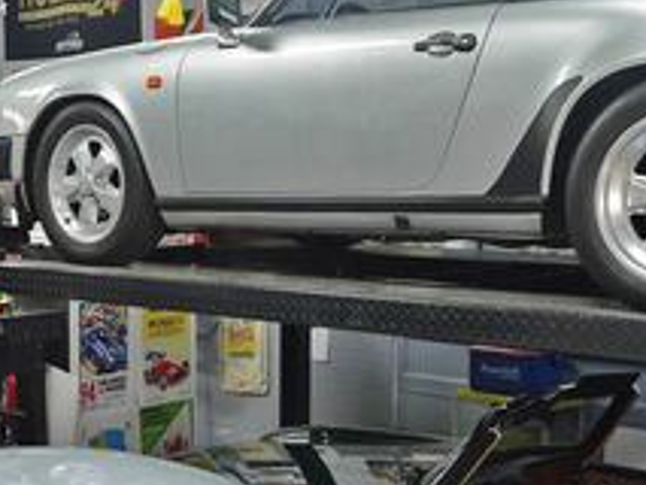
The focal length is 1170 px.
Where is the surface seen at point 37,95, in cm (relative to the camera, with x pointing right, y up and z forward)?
(-90, 46, 369)

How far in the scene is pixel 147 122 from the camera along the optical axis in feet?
11.1

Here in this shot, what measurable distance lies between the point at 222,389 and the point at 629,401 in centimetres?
432

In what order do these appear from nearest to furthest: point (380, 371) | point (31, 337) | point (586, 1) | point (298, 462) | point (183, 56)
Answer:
point (586, 1) < point (183, 56) < point (298, 462) < point (31, 337) < point (380, 371)

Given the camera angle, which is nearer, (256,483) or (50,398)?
(256,483)

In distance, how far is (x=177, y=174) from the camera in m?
3.32

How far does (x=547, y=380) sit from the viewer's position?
660cm

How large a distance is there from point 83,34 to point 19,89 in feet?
18.2

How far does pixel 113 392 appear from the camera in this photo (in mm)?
6818

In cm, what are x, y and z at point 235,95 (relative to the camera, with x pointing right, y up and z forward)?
(-24, 39, 318)

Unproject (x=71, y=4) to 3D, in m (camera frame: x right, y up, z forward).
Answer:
(-1.96, 1.84, 9.20)

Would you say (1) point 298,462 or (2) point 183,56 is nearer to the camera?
(2) point 183,56

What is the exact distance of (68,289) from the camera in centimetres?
354

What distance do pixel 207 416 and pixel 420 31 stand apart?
5.72 m

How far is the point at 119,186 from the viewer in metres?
3.54

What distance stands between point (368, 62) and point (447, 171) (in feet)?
1.14

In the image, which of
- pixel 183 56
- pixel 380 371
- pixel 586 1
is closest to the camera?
pixel 586 1

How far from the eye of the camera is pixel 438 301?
2798 mm

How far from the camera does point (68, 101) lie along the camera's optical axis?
3648 mm

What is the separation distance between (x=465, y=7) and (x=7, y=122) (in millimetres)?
1633

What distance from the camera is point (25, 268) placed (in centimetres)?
365

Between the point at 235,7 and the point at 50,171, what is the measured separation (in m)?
0.90

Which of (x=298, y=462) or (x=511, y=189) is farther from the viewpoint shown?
(x=298, y=462)
